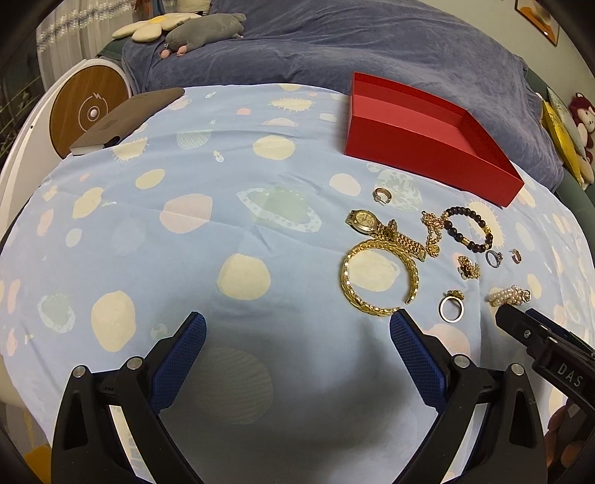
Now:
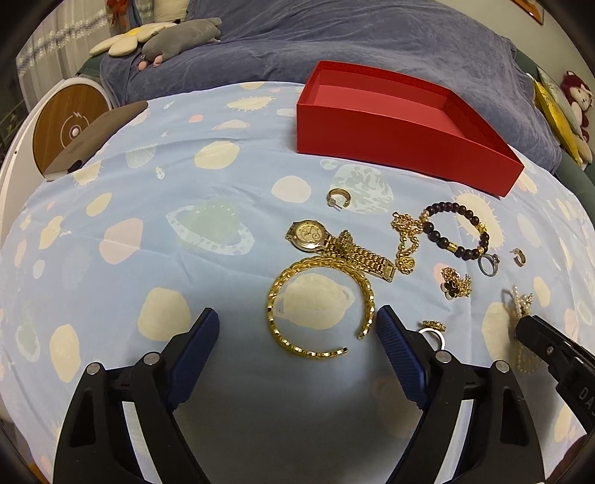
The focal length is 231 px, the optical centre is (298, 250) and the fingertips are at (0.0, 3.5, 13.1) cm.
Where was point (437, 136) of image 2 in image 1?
[457, 154]
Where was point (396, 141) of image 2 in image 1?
[425, 155]
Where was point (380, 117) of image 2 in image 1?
[414, 134]
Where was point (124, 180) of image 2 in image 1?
[177, 159]
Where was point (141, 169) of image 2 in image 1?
[195, 151]
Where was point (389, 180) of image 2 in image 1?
[419, 185]
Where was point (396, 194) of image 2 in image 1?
[423, 197]
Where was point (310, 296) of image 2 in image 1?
[369, 267]
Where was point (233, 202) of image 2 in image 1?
[300, 189]
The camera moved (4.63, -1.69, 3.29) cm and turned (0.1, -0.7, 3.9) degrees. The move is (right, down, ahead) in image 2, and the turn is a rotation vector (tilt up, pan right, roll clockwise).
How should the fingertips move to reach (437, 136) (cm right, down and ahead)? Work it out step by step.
Same point in image 1: (457, 154)
Lens distortion: too large to triangulate
Depth ≈ 15.1 cm
Right of the camera ≈ 11.6 cm
Down from the camera ≈ -9.6 cm
From the fingertips = (right, down, depth) - fingertips = (11.6, -9.6, 15.1) - (0.0, 3.5, 13.1) = (11.6, -13.1, 2.0) cm
Would closing now pinch that exact spot? no
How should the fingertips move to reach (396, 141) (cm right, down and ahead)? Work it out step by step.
Same point in image 1: (425, 155)
Lens distortion: too large to triangulate
Depth ≈ 16.7 cm
Right of the camera ≈ 8.2 cm
Down from the camera ≈ -9.2 cm
From the fingertips = (right, down, depth) - fingertips = (8.2, -9.2, 16.7) - (0.0, 3.5, 13.1) = (8.2, -12.7, 3.6) cm
Would closing now pinch that exact spot? no
